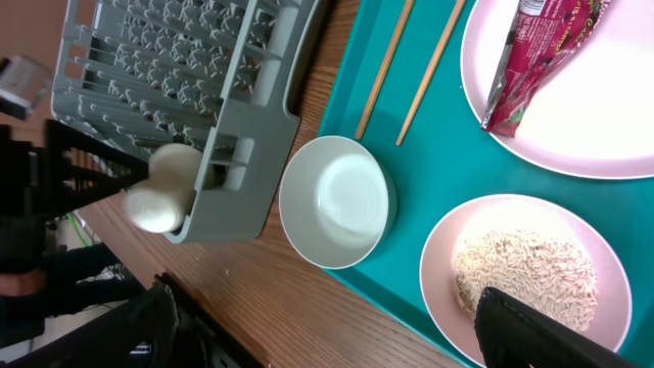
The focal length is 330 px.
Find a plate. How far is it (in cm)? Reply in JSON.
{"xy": [585, 136], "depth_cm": 22.5}
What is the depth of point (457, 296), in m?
0.258
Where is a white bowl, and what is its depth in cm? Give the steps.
Location: (337, 190)
Edges: (291, 160), (375, 244)
Size in the image = √((375 − 291)² + (244 − 160)²) = 119 px
Real size ≈ 11.4 cm
Distance from the camera = focal length × real size / size in the image = 330 × 11.4 / 119 = 31.6 cm
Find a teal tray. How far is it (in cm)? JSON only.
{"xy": [451, 167], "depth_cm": 28.3}
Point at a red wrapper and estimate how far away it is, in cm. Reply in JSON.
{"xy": [555, 24], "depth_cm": 23.0}
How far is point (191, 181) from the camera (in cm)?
35.3
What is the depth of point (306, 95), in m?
0.383
